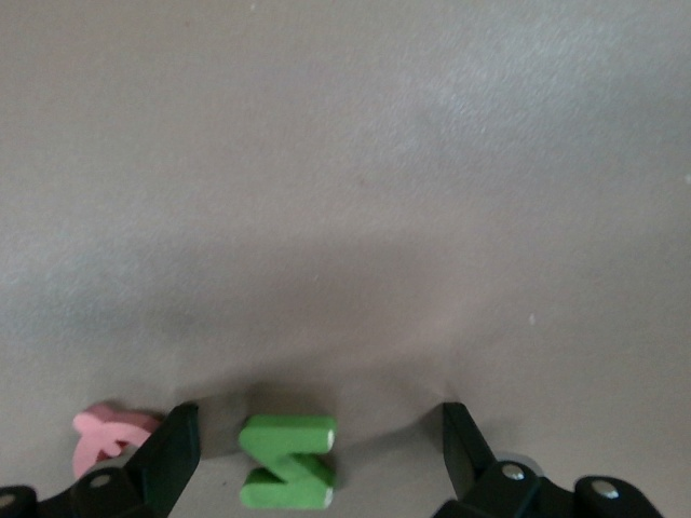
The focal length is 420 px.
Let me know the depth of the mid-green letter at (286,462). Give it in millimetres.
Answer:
139
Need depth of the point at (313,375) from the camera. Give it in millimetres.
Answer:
142
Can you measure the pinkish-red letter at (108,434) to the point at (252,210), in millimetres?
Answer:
89
